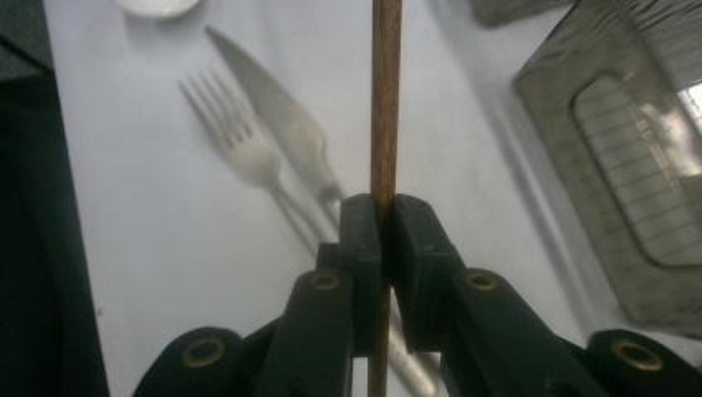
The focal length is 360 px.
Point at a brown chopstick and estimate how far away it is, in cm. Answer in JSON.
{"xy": [384, 100], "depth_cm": 8.4}
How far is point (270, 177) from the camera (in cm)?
18.7
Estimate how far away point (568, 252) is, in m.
0.187
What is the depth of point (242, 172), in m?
0.187
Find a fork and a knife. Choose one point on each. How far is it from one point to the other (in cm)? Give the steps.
Fork: at (240, 153), depth: about 18.9 cm
Knife: at (282, 116), depth: about 19.5 cm
Gap in the image plane: about 2.9 cm
Depth gap = 19.5 - 18.9 = 0.6 cm
Total distance = sqrt(gap in the image plane^2 + depth gap^2) = sqrt(2.9^2 + 0.6^2) = 3.0 cm
